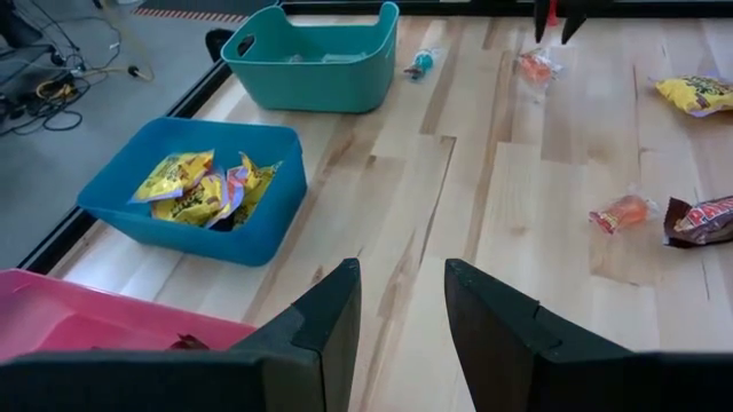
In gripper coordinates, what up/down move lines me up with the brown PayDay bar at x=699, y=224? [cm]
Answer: Down by 5.1 cm.
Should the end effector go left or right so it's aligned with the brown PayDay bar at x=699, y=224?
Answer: Right.
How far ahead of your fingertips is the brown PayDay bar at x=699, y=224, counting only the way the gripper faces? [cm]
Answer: 16.2 cm.
